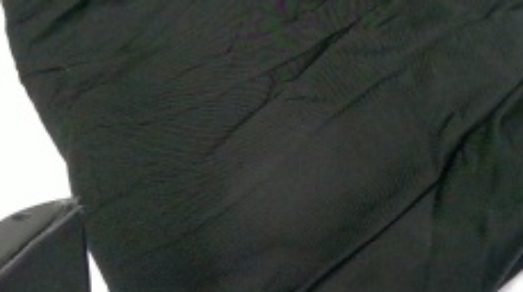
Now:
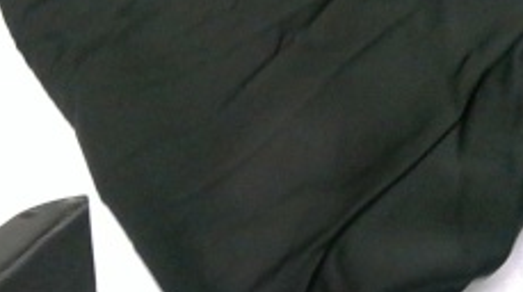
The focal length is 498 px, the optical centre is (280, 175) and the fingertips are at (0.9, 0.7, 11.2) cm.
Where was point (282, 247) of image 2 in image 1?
out of view
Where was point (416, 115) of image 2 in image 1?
[394, 175]
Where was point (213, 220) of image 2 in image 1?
[185, 271]
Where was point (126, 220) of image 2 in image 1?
[105, 261]
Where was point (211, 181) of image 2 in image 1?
[188, 230]
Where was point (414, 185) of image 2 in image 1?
[386, 247]
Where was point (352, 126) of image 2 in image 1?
[330, 183]
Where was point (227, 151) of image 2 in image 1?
[207, 200]
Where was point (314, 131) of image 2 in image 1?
[292, 185]
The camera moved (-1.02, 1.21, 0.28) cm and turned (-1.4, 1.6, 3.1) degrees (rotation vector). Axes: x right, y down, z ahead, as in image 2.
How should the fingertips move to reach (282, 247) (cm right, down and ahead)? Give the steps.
Match in image 1: out of view, so can't triangulate
Depth ≈ 12.4 cm
Right of the camera = (x − centre x) × depth ÷ focal length = (282 − 280) × 12.4 ÷ 498 = 0.0 cm
Down from the camera = (y − centre y) × depth ÷ focal length = (247 − 175) × 12.4 ÷ 498 = 1.8 cm
Offset = (right, down, depth) − fingertips = (0.0, 1.8, 12.4) − (0.9, 0.7, 11.2) = (-0.9, 1.1, 1.2) cm
Between the fingers? maybe
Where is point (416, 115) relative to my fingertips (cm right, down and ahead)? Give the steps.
Match in image 1: (394, 175)
Lens distortion: small
With the camera's turn undone = (394, 175) rotated by (1.4, -1.6, -3.1) degrees = (379, 157)
Disparity in y = 157 − 115 = 42 px
Pixels from centre = 157 − 175 = -18 px
Depth = (focal length × move down − pixels from centre × move ahead) ÷ disparity = (498 × 1.21 − (-18) × 0.28) ÷ 42 = (602.58 − (-5.04)) ÷ 42 = 607.62 ÷ 42 = 14.5 cm
Right of the camera = (x − centre x) × depth ÷ focal length = (416 − 280) × 14.5 ÷ 498 = 4.0 cm
Down from the camera = (y − centre y) × depth ÷ focal length = (115 − 175) × 14.5 ÷ 498 = -1.7 cm
Offset = (right, down, depth) − fingertips = (4.0, -1.7, 14.5) − (0.9, 0.7, 11.2) = (3.1, -2.4, 3.3) cm
Between the fingers? no
